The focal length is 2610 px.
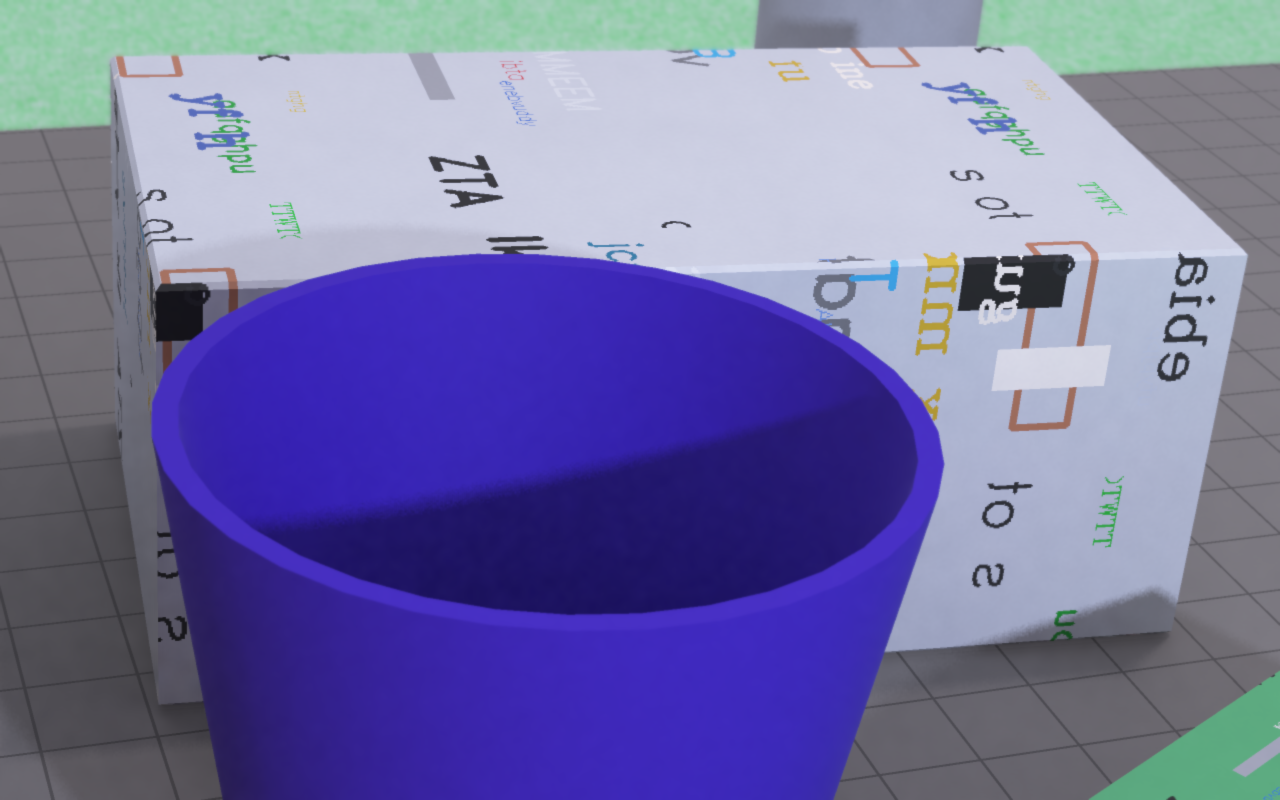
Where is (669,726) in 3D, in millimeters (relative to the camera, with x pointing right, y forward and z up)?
(3, 272, -34)

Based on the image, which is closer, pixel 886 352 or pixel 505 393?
pixel 505 393

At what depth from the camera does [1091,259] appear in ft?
1.29

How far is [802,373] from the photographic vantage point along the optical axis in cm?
32.9

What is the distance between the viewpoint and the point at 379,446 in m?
0.34

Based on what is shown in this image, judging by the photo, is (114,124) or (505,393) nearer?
(505,393)

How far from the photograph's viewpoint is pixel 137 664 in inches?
15.76

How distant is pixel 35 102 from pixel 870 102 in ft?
8.30

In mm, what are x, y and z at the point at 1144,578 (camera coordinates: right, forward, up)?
(82, 425, -29)

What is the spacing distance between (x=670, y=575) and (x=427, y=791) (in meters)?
0.08

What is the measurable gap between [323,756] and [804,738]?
0.05 metres

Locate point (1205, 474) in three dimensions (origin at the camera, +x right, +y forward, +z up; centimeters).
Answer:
(10.5, 48.3, -1.4)

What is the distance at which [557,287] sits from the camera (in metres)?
0.34

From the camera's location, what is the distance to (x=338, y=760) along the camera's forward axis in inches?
11.01

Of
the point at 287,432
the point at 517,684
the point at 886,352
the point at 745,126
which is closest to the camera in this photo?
the point at 517,684

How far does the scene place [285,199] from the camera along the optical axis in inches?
15.28

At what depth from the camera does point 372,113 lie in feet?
1.38

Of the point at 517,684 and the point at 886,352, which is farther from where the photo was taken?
the point at 886,352

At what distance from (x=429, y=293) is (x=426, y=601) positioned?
0.08 meters

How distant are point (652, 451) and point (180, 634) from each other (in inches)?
3.35

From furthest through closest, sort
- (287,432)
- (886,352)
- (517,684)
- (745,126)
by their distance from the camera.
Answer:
(745,126) → (886,352) → (287,432) → (517,684)

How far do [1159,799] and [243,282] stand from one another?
142 millimetres

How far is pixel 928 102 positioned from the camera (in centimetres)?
44.6
